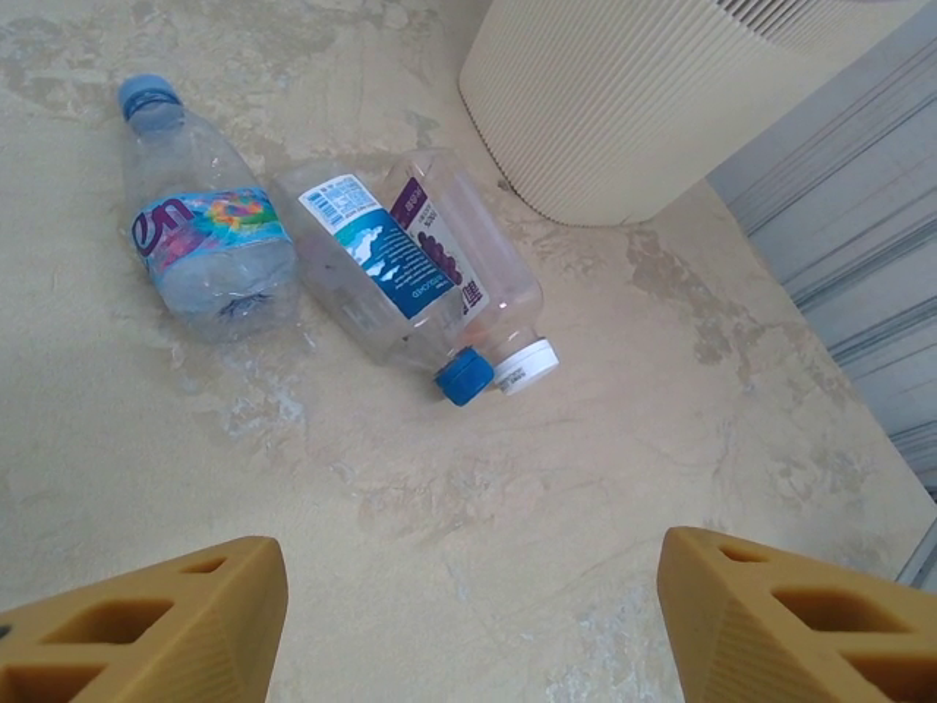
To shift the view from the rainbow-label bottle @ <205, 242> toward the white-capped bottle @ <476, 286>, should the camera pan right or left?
right
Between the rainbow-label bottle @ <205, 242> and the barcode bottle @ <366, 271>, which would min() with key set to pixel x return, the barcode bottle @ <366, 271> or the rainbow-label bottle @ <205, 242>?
the rainbow-label bottle
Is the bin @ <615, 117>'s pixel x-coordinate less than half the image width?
no
